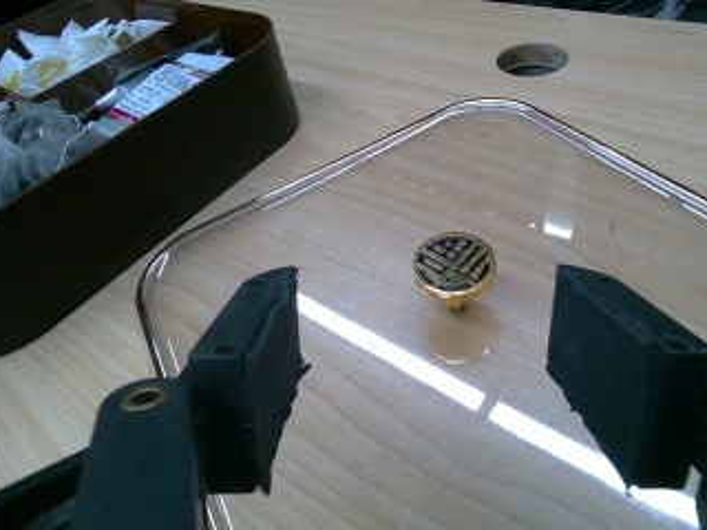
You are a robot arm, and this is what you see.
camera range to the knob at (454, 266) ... 0.19 m
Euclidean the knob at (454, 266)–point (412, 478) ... 0.08 m
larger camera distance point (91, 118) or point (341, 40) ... point (341, 40)
